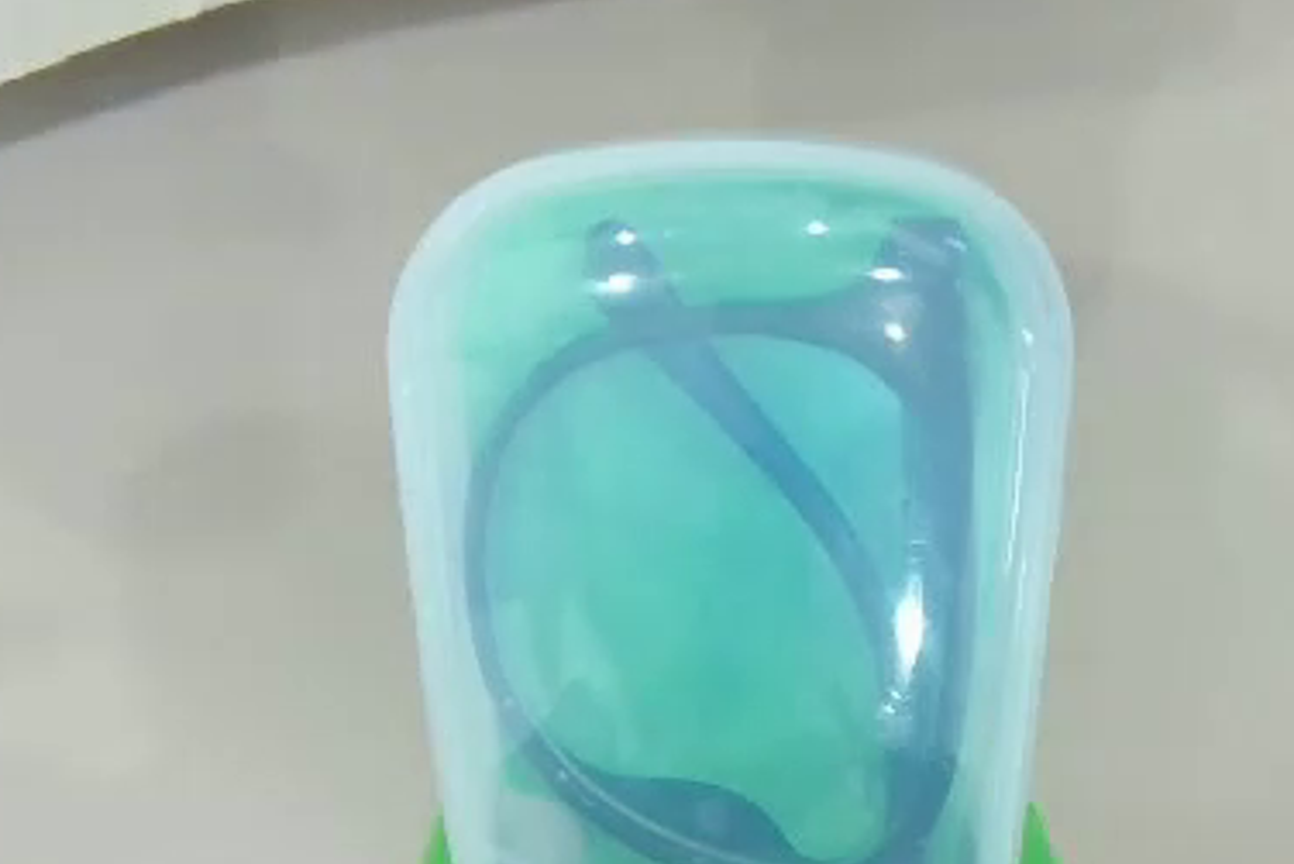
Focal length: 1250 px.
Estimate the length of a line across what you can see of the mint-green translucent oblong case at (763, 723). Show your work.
Physical span: about 5.7 cm
Edge pixels: (431, 729), (1033, 719)
Span in the image = sqrt((1033 - 431)^2 + (729 - 719)^2) = 602 px
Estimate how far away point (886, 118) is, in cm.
24.9
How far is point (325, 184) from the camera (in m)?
0.24
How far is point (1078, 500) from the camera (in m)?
0.29
